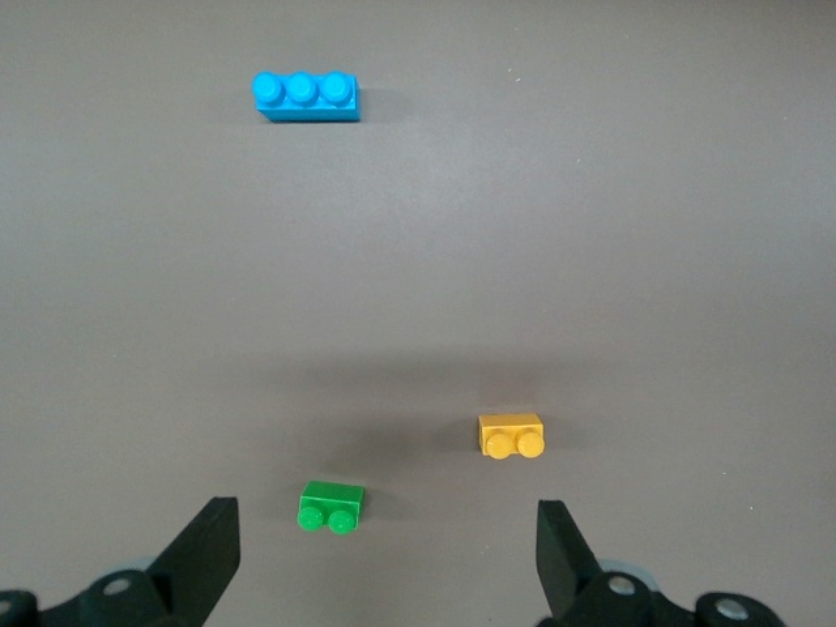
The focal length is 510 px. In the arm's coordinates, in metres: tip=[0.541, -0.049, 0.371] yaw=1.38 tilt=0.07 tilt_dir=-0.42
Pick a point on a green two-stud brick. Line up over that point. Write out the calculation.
Green two-stud brick: at (327, 503)
Where the gripper would land: (418, 321)
Gap right in the image ≈ -0.098 m
Gap up in the image ≈ -0.183 m
Image right, in the arm's axes = (cos(yaw), sin(yaw)) = (cos(1.38), sin(1.38)) = (0.190, 0.982)
Image up, in the arm's axes = (-sin(yaw), cos(yaw)) = (-0.982, 0.190)
Move = gap right × image right + gap up × image up = -0.098 × (0.190, 0.982) + (-0.183) × (-0.982, 0.190) = (0.161, -0.131) m
Goal = tip + move = (0.541, -0.049) + (0.161, -0.131) = (0.702, -0.180) m
Length of the move = √(0.161² + (-0.131)²) = 0.208 m
Lined up to begin with (within 0.02 m)? 0.208 ≥ 0.02, so no
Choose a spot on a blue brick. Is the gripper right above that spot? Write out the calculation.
Blue brick: at (301, 97)
Where the gripper would land: (418, 321)
Gap right in the image ≈ -0.102 m
Gap up in the image ≈ 0.220 m
Image right, in the arm's axes = (cos(yaw), sin(yaw)) = (cos(1.38), sin(1.38)) = (0.190, 0.982)
Image up, in the arm's axes = (-sin(yaw), cos(yaw)) = (-0.982, 0.190)
Move = gap right × image right + gap up × image up = -0.102 × (0.190, 0.982) + 0.220 × (-0.982, 0.190) = (-0.235, -0.058) m
Goal = tip + move = (0.541, -0.049) + (-0.235, -0.058) = (0.306, -0.107) m
Length of the move = √((-0.235)² + (-0.058)²) = 0.242 m
Lined up (within 0.02 m)? 0.242 ≥ 0.02, so no
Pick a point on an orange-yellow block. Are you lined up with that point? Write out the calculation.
Orange-yellow block: at (506, 434)
Where the gripper would land: (418, 321)
Gap right in the image ≈ 0.088 m
Gap up in the image ≈ -0.110 m
Image right, in the arm's axes = (cos(yaw), sin(yaw)) = (cos(1.38), sin(1.38)) = (0.190, 0.982)
Image up, in the arm's axes = (-sin(yaw), cos(yaw)) = (-0.982, 0.190)
Move = gap right × image right + gap up × image up = 0.088 × (0.190, 0.982) + (-0.110) × (-0.982, 0.190) = (0.125, 0.066) m
Goal = tip + move = (0.541, -0.049) + (0.125, 0.066) = (0.666, 0.017) m
Length of the move = √(0.125² + 0.066²) = 0.141 m
Lined up (within 0.02 m)? 0.141 ≥ 0.02, so no
